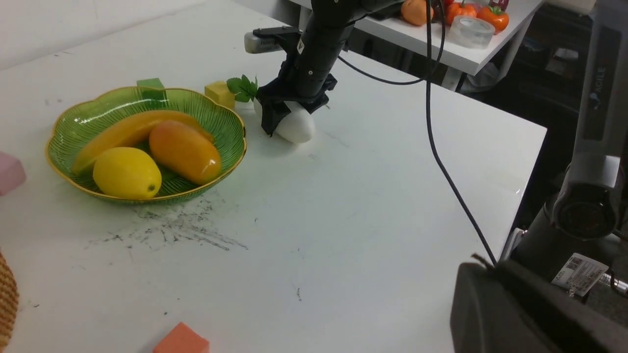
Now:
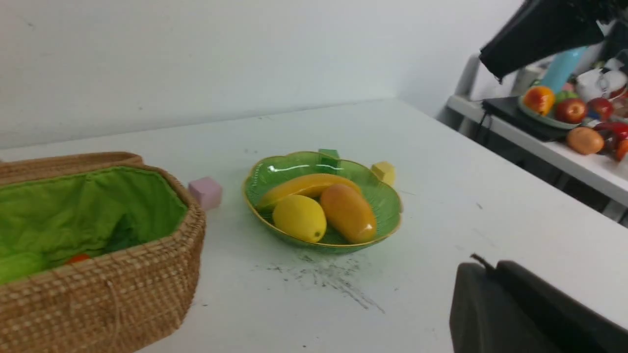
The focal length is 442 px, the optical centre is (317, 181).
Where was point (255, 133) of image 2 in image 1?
[55, 75]
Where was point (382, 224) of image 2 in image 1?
[228, 153]
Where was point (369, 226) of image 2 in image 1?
[211, 162]
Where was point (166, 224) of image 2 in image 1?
out of view
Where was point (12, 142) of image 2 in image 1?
out of view
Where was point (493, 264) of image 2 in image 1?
[347, 164]
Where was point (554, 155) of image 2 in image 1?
[391, 32]
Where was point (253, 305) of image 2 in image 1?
[94, 289]
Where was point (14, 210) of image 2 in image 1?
out of view
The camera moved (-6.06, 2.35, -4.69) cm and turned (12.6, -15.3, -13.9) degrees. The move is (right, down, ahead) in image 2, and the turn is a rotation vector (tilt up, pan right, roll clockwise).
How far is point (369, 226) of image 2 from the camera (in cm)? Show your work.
Same point in image 1: (211, 162)
Lens distortion: small
With the camera's turn undone = (211, 162) rotated by (-12.6, 15.3, 13.9) degrees = (326, 248)
Shift in x = 326 - 369 = -43 px
Pixels from centre = 326 - 317 = 9 px
Depth = (focal length * move right - pixels from centre * move ahead) / shift = (442 * (-6.06) - 9 * (-4.69)) / (-43) = (-2678.52 - (-42.21)) / (-43) = -2636.31 / (-43) = 61.3 cm
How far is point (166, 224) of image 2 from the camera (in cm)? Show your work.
Same point in image 1: out of view, so can't triangulate
Depth by eye: about 48.8 cm
